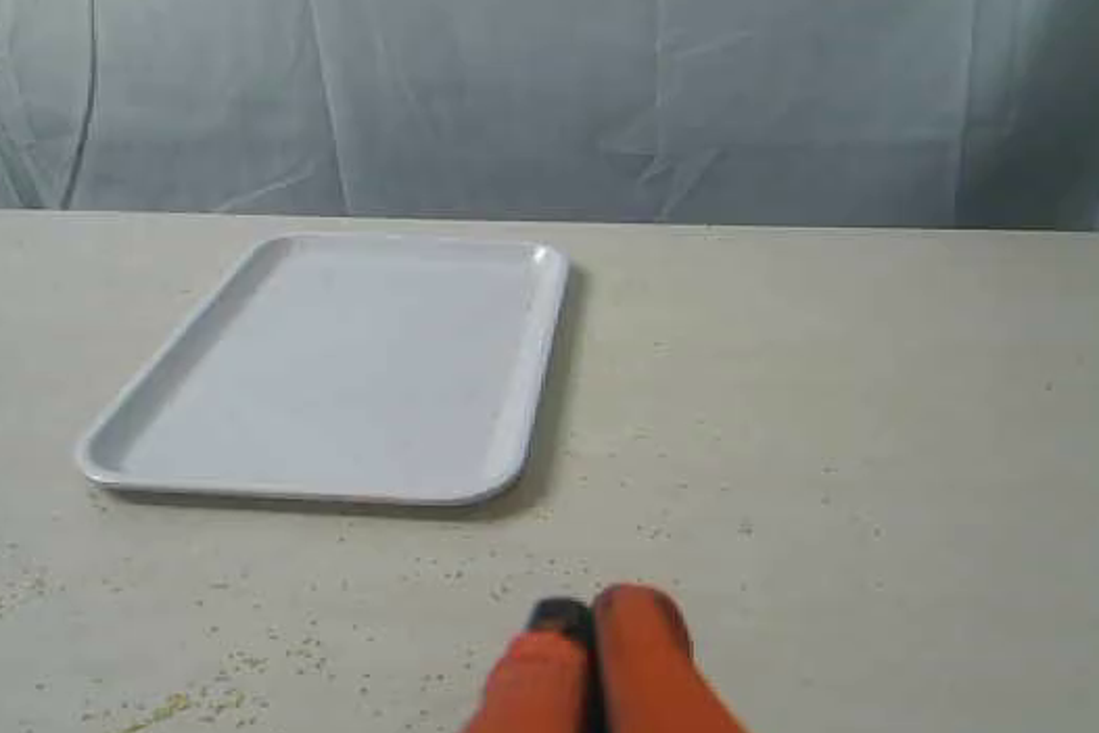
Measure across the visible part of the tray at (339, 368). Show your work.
Physical size ≈ 19.4 cm
Edges: (154, 358), (544, 377)
Size in pixels = √((544 - 154)² + (377 - 358)²) = 390 px
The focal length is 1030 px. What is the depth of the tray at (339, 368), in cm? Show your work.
Distance from the camera = focal length × physical size / size in pixels = 1030 × 19.4 / 390 = 51.2 cm
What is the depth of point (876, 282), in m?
0.607
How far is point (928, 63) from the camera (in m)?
0.729
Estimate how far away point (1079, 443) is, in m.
0.469
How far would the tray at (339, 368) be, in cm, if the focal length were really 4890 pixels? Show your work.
Distance from the camera = focal length × physical size / size in pixels = 4890 × 19.4 / 390 = 243.2 cm
